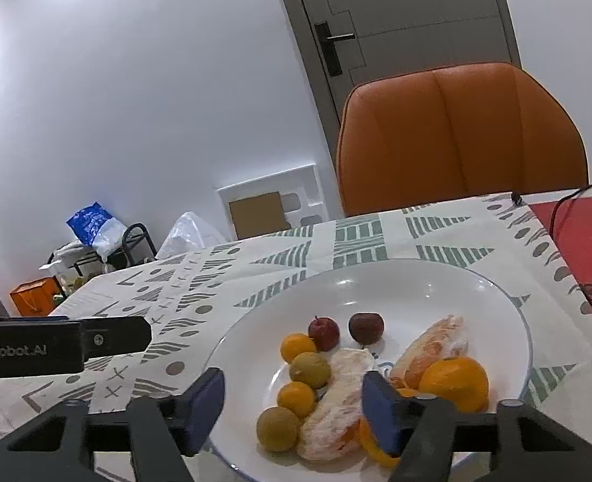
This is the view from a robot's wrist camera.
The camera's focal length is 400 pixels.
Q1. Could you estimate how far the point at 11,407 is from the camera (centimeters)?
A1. 33 cm

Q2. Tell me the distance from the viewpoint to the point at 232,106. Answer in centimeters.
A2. 165 cm

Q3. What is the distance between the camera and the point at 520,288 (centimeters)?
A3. 28 cm

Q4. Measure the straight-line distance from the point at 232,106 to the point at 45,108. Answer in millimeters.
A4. 1065 mm

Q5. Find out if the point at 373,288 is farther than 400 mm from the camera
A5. no

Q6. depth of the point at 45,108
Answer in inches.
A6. 69 in

